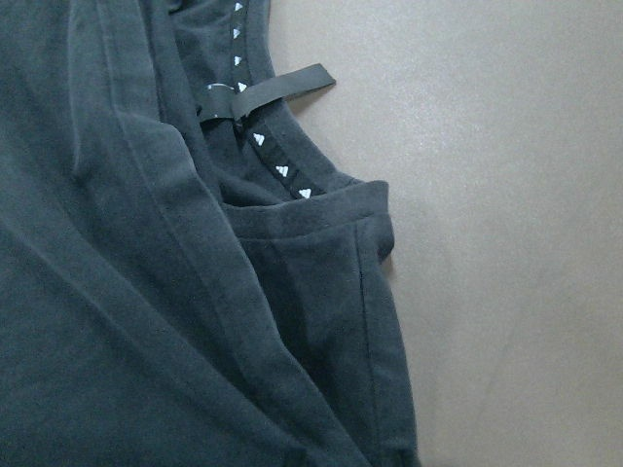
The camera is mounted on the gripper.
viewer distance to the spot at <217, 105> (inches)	9.0
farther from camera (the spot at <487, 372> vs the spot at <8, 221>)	spot at <8, 221>
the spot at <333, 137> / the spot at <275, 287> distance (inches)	3.1
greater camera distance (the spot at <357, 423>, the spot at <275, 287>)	spot at <275, 287>
